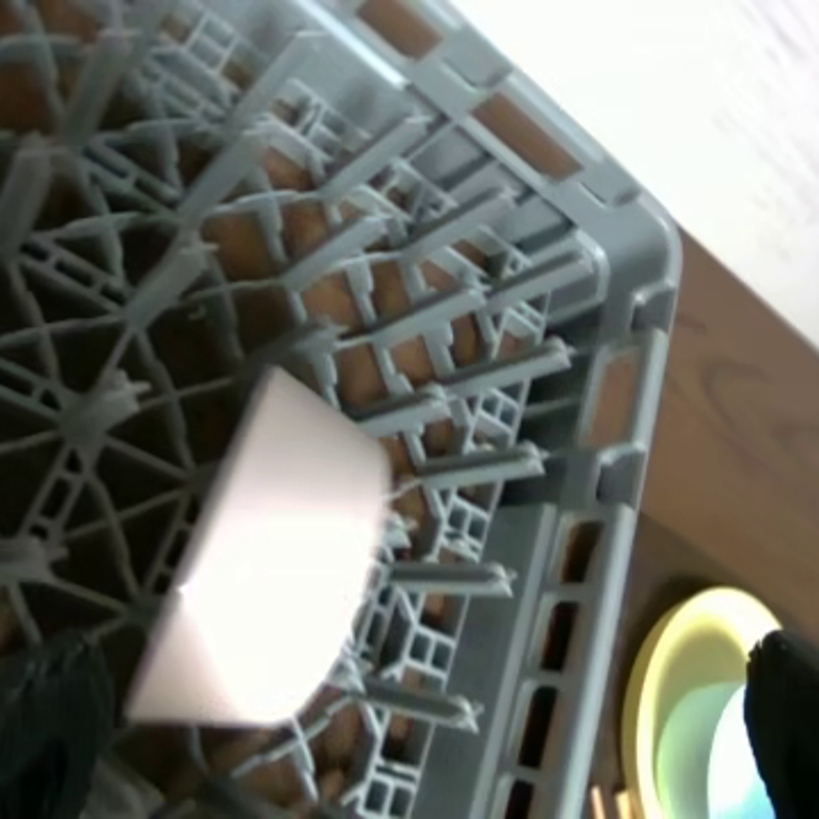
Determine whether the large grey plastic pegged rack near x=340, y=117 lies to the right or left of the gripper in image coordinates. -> Left.
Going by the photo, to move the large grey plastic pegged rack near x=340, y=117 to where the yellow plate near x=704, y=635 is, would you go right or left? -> Right.
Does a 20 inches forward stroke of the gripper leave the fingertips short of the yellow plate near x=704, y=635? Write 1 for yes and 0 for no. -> 0
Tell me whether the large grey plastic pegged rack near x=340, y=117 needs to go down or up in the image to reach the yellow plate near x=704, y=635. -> Down.
